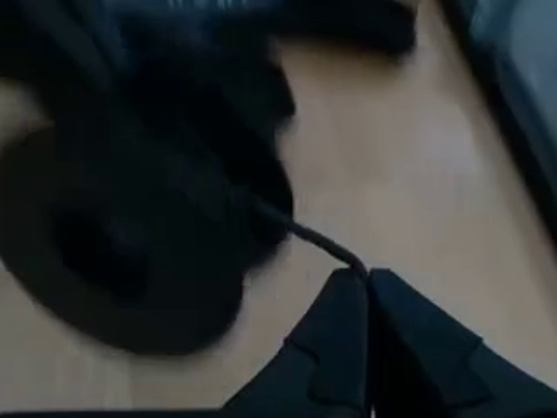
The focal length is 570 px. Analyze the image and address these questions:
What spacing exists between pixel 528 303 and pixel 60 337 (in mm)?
216

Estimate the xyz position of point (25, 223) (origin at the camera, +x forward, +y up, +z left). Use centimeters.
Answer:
(15.3, -0.4, 6.7)

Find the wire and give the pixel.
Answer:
(338, 251)

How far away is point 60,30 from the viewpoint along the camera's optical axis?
0.141 metres

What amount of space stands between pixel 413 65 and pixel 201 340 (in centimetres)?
25.2

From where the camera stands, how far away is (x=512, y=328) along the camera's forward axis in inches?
10.61

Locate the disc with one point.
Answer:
(126, 246)

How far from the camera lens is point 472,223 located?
297 millimetres

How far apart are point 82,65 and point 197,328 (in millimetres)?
75

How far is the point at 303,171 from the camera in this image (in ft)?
0.926

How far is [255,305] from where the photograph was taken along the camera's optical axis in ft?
0.784

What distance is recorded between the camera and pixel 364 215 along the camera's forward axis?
28.0 centimetres

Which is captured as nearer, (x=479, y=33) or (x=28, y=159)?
(x=28, y=159)

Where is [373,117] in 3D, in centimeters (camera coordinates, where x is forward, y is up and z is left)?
(31.6, 5.1, -5.4)

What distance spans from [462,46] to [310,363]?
13.48 inches

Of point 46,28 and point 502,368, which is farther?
point 46,28

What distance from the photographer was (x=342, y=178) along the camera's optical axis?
28.7 cm

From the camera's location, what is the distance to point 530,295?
0.929 feet
